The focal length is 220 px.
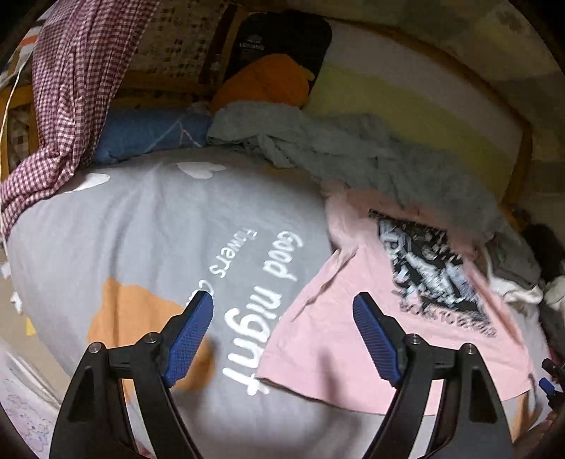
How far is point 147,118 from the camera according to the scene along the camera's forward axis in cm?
42.2

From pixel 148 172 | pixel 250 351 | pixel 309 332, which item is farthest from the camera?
pixel 148 172

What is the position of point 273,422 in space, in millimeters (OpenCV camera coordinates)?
(-5, 124, 105)

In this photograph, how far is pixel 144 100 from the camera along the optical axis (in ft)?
2.057

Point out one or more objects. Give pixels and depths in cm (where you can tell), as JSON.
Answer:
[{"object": "dark bag", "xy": [283, 39]}, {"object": "grey garment", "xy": [353, 148], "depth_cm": 68.0}, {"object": "pink shirt", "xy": [339, 318], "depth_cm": 19.0}, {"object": "grey sheet", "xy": [141, 226], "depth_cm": 21.6}, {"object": "checked cloth", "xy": [67, 106]}, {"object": "orange cloth", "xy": [268, 85], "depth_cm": 81.8}]

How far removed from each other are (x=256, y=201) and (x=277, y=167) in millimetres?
283

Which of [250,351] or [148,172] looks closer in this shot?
[250,351]

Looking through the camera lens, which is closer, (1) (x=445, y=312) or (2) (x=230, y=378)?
(2) (x=230, y=378)

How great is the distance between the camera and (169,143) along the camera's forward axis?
0.492m

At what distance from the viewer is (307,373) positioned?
13.7 cm

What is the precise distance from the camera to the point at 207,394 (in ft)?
0.359

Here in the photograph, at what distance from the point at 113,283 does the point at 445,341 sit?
35.5 centimetres

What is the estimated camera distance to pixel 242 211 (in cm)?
32.3

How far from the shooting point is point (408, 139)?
36.11 inches

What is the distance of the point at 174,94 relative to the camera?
0.762 m

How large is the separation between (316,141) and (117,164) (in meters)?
0.605

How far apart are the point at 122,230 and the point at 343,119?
1028mm

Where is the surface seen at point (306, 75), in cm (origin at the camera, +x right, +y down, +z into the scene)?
(12.7, -81.6, 87.2)
